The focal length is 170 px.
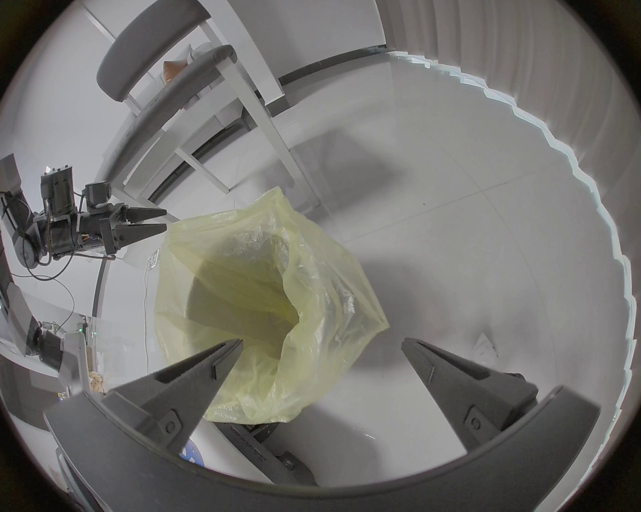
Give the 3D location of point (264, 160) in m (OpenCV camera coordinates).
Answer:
(-0.254, -0.441, 0.717)

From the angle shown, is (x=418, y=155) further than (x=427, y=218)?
Yes

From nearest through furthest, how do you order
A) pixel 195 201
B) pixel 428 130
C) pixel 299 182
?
pixel 299 182
pixel 428 130
pixel 195 201

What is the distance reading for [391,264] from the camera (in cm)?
37.4

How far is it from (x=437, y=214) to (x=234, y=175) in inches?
34.70

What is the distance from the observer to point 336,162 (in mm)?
548

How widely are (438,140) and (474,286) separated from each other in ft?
1.598

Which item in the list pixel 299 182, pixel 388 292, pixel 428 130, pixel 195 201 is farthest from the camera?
pixel 195 201

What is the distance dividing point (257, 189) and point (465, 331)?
78.4 cm

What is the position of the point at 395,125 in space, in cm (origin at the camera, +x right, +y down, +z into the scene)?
(28.9, -50.0, 53.0)

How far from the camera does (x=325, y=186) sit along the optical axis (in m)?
0.522

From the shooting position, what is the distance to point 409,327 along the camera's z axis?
0.317m

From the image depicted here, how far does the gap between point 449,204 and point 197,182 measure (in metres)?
1.314

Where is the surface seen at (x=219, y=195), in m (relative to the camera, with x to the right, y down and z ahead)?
(-0.495, -0.301, 0.755)

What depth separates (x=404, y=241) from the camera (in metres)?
0.379

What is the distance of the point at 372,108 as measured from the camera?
61.7cm

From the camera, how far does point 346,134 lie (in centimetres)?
59.3

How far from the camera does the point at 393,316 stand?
0.335 meters

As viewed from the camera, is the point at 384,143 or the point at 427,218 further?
the point at 384,143

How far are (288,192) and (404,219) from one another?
38.2 cm

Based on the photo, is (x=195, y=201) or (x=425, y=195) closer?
(x=425, y=195)

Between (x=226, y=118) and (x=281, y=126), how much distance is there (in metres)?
0.367

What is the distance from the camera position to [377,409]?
27.7 cm
